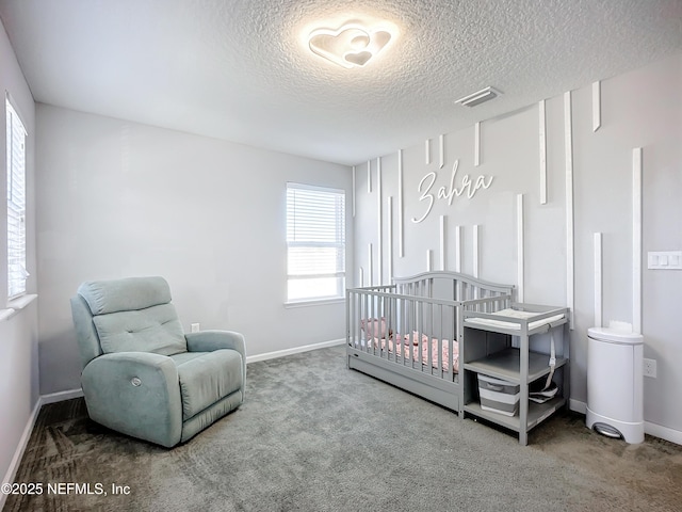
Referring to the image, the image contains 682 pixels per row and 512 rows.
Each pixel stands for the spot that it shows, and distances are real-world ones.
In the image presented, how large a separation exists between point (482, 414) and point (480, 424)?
90 mm

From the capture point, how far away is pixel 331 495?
164 cm

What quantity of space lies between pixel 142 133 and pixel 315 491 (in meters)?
3.17

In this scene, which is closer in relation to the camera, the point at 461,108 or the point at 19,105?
the point at 19,105

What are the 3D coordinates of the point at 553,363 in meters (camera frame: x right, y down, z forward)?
(1.45, 0.73, 2.31)

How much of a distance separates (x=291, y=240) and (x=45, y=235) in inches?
87.9

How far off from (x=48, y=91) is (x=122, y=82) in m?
0.63

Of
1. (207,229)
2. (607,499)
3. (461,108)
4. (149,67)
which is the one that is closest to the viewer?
(607,499)

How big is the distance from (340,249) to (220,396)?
8.48 feet

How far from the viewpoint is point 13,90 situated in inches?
78.7

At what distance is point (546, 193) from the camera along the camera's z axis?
2668 millimetres

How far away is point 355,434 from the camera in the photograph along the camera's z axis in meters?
2.20

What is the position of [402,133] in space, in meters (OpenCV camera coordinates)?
(0.61, -1.22, 3.38)

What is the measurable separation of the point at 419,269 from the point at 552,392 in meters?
1.71

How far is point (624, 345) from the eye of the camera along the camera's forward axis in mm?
2068

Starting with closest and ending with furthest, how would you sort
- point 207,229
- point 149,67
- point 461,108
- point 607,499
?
point 607,499, point 149,67, point 461,108, point 207,229

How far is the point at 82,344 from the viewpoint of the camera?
227cm

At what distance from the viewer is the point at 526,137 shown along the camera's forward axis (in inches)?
110

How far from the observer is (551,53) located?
6.56ft

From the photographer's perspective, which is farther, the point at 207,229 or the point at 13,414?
the point at 207,229

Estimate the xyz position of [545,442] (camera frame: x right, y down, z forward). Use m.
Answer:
(1.27, 1.16, 2.10)

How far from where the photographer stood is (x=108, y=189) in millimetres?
2934

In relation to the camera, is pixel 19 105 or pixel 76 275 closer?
pixel 19 105
